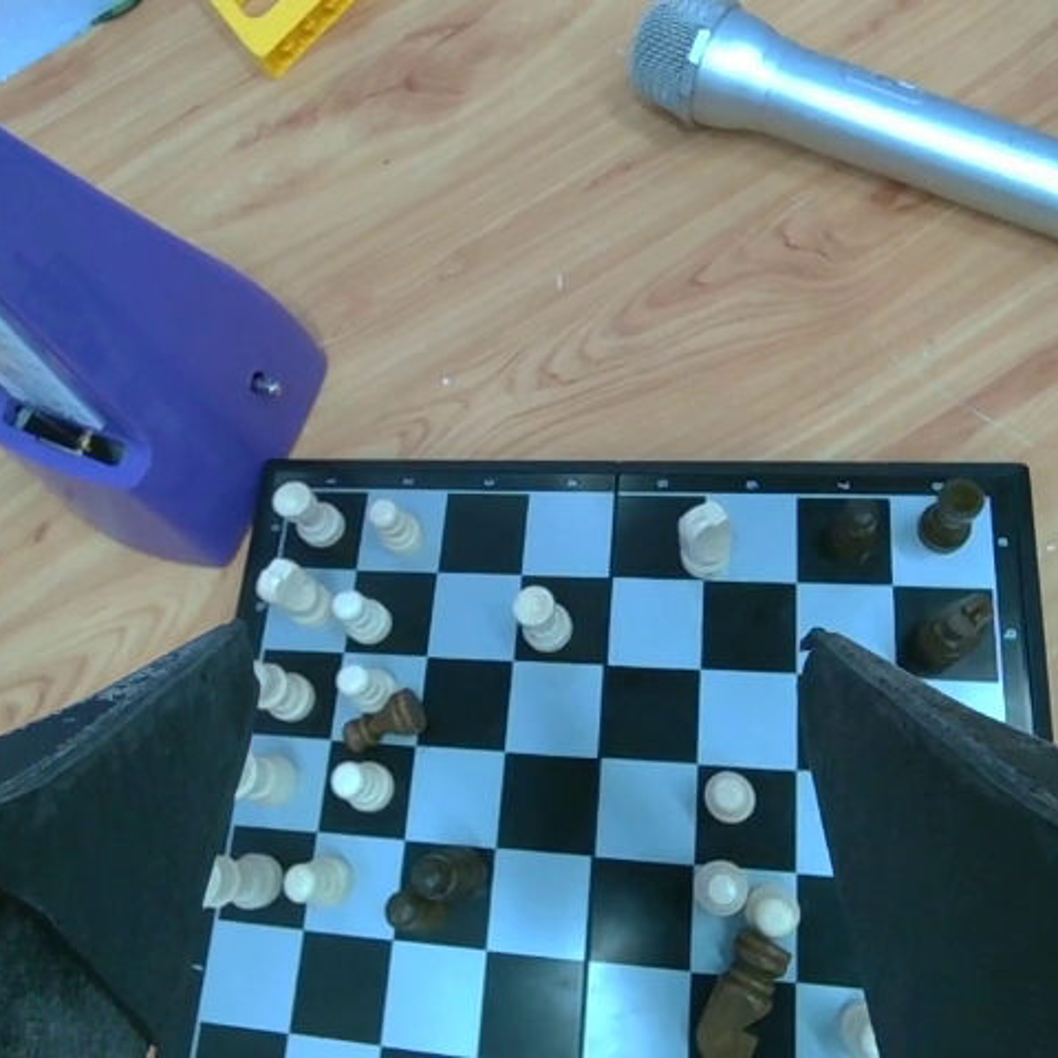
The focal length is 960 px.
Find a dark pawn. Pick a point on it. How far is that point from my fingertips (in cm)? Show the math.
Where the fingertips would meet: pixel (526, 649), depth ≈ 14.9 cm
Dark pawn: pixel (948, 516), depth ≈ 30.4 cm
Ahead = object depth - fingertip depth = 30.4 - 14.9 = 15.5 cm
Right of the fingertips ≈ 13.4 cm
Down from the fingertips ≈ -2.4 cm
Straight-line distance = √(ahead² + right² + down²) = √(15.5² + 13.4² + (-2.4)²) = 20.6 cm
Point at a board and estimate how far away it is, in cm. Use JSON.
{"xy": [567, 754], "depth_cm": 32.1}
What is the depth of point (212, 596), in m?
0.38
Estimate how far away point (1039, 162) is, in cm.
34.8
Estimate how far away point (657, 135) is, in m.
0.42
